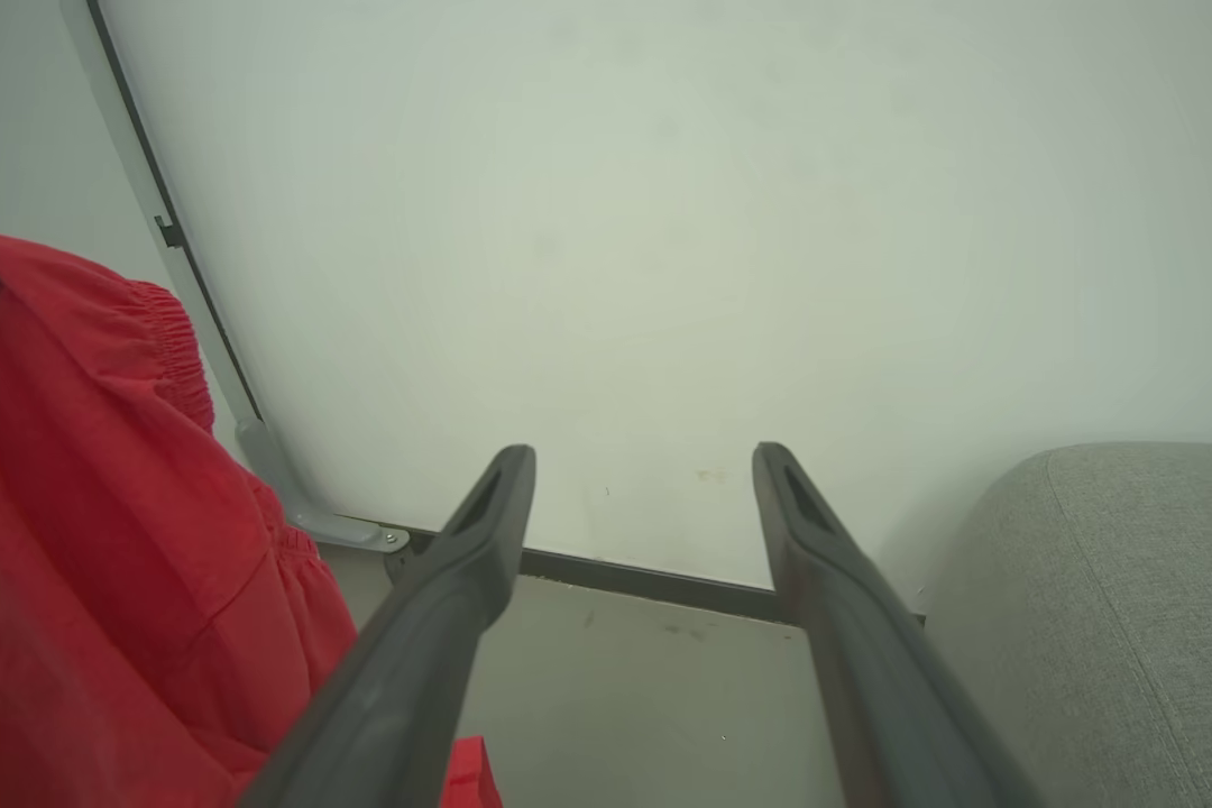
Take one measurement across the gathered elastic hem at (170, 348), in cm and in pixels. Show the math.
Physical size ≈ 5.5 cm
Opposite edges: (145, 282), (199, 425)
Size in pixels = √((199 − 145)² + (425 − 282)²) = 153 px
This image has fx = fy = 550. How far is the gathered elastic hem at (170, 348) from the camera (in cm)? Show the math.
Depth = focal length × physical size / size in pixels = 550 × 5.5 / 153 = 19.8 cm
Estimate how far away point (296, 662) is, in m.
0.222
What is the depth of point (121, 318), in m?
0.182
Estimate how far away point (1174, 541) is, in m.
0.299
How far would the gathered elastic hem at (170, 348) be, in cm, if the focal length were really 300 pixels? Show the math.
Depth = focal length × physical size / size in pixels = 300 × 5.5 / 153 = 10.8 cm
